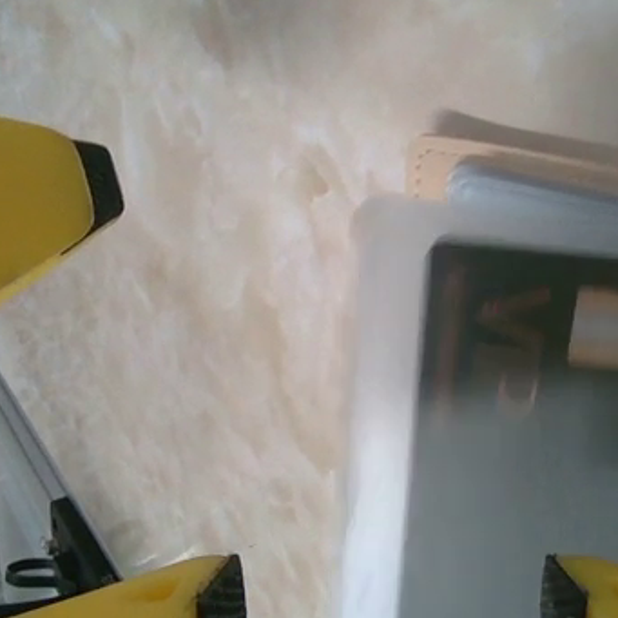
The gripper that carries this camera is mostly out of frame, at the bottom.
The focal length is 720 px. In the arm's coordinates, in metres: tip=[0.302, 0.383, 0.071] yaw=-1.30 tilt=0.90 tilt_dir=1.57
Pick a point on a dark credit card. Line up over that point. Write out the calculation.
Dark credit card: pixel (608, 441)
Where the gripper would land: (606, 483)
Error right in the image ≈ 0.000 m
Error up in the image ≈ 0.007 m
Image right, in the arm's axes = (cos(yaw), sin(yaw)) = (cos(-1.30), sin(-1.30)) = (0.267, -0.964)
Image up, in the arm's axes = (-sin(yaw), cos(yaw)) = (0.964, 0.267)
Move = error right × image right + error up × image up = 0.000 × (0.267, -0.964) + 0.007 × (0.964, 0.267) = (0.007, 0.002) m
New position = tip + move = (0.302, 0.383) + (0.007, 0.002) = (0.309, 0.385) m
Distance to move = √(0.007² + 0.002²) = 0.007 m
Lined up to begin with (within 0.02 m)? 0.007 < 0.02, so yes
